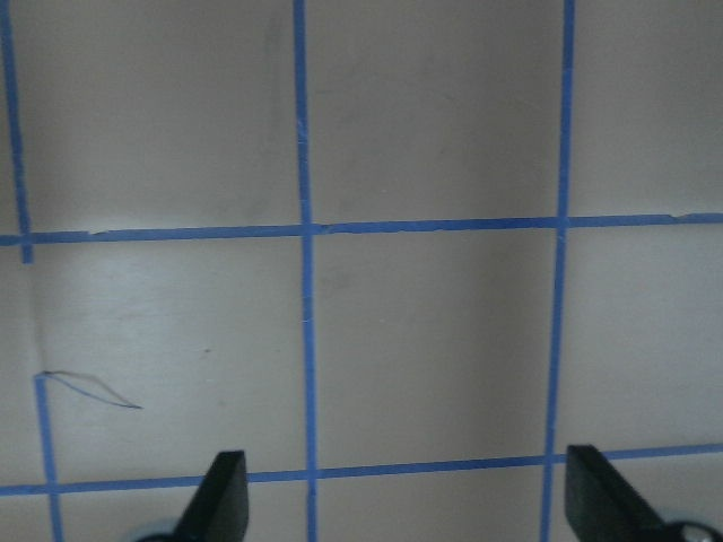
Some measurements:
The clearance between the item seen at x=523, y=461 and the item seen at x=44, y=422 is 9.8 inches.
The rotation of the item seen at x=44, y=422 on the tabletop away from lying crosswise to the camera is 90°.
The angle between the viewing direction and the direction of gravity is 10°.
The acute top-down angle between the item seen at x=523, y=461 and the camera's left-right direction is 1°.
